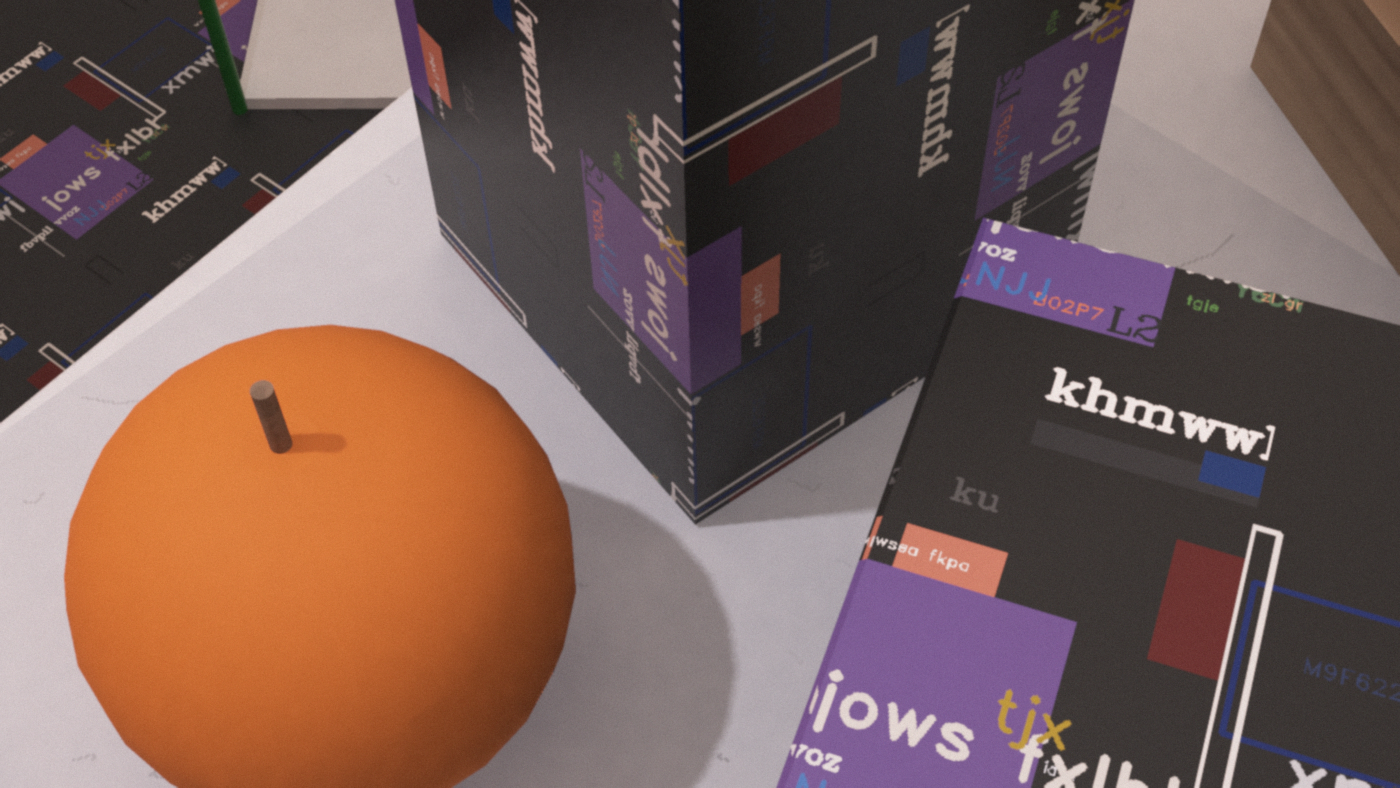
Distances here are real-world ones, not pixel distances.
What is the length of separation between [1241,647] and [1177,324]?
0.124 ft

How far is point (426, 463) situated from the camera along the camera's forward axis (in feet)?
0.659

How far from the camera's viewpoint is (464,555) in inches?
7.85

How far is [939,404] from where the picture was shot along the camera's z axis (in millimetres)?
186

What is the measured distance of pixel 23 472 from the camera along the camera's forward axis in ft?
0.864

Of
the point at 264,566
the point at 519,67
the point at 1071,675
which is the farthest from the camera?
the point at 519,67

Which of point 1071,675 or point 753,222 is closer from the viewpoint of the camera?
point 1071,675

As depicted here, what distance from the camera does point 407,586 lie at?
0.641ft

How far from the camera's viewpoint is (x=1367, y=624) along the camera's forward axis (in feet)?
0.560

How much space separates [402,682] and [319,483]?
0.076ft

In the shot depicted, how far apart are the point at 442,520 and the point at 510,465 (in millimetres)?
13

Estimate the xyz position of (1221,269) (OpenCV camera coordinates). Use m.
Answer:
(0.080, -0.019, 0.282)

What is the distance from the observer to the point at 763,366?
0.237 m

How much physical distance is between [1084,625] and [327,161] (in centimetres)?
17.0

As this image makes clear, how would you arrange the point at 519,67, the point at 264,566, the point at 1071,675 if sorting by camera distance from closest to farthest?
the point at 1071,675 → the point at 264,566 → the point at 519,67

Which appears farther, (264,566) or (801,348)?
(801,348)

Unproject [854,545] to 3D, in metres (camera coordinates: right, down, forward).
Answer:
(0.021, 0.021, 0.254)

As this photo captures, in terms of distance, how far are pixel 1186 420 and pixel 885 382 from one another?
0.268 feet

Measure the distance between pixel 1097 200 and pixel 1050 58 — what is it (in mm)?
65

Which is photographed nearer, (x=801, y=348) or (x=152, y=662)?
(x=152, y=662)

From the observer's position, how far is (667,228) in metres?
0.209

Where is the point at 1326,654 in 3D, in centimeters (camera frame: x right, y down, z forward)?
(5.8, 2.4, 16.9)

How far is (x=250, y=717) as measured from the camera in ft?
0.639
